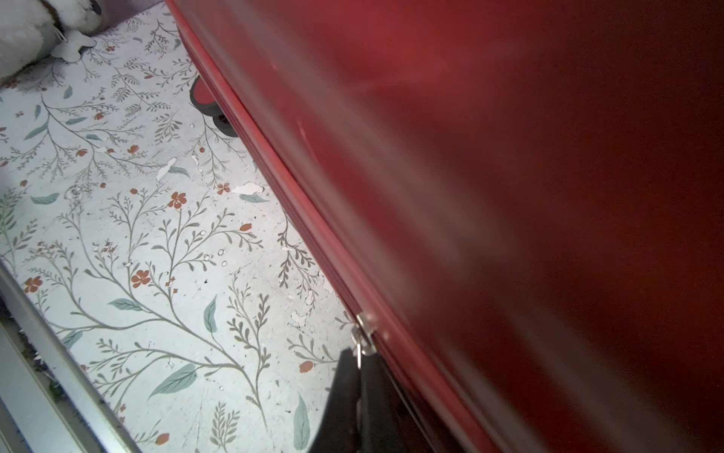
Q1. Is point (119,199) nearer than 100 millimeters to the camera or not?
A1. no

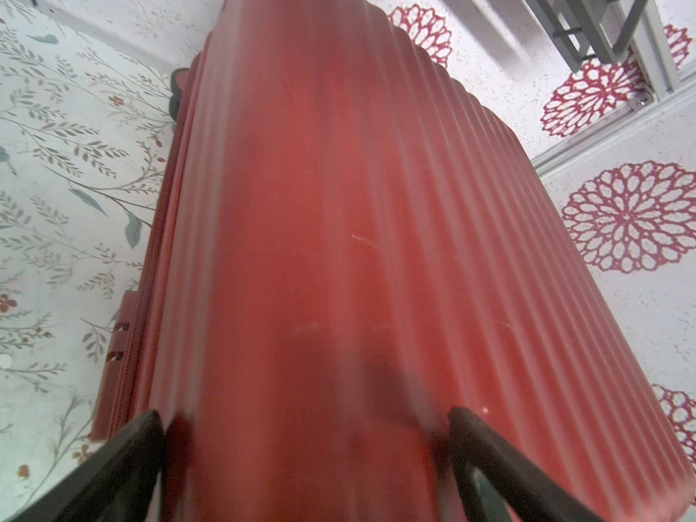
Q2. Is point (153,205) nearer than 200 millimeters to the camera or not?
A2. no

